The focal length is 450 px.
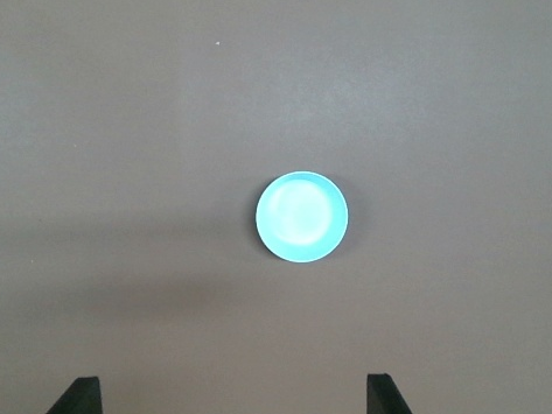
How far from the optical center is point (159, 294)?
0.64 meters

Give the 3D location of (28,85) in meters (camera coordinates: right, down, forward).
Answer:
(-0.331, -0.162, 0.595)

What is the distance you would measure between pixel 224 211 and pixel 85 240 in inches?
7.85

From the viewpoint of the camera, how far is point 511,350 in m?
0.67

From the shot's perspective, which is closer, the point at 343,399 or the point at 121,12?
the point at 121,12

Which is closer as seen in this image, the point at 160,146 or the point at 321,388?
the point at 160,146

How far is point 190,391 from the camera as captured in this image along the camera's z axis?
2.150 ft

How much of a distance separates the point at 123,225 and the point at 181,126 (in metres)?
0.16

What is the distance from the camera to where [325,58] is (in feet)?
1.99

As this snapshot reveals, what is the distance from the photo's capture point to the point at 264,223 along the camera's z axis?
0.61 meters

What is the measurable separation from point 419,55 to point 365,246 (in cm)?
26.8

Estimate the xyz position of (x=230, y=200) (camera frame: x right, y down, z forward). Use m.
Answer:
(-0.063, -0.009, 0.625)

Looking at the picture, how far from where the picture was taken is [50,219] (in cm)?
61.8

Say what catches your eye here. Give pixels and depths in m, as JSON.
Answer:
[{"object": "blue bowl", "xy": [301, 217], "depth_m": 0.624}]

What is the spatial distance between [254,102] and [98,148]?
0.22 metres

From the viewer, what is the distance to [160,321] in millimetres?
641

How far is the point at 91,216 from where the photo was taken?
2.033 ft

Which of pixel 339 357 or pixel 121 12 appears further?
pixel 339 357
